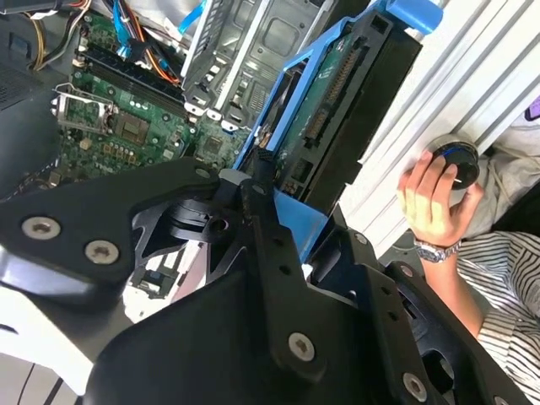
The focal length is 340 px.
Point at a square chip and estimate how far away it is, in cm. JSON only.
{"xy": [132, 128], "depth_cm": 45.7}
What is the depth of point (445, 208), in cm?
43.6
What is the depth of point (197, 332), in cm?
6.5
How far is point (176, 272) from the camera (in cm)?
46.9
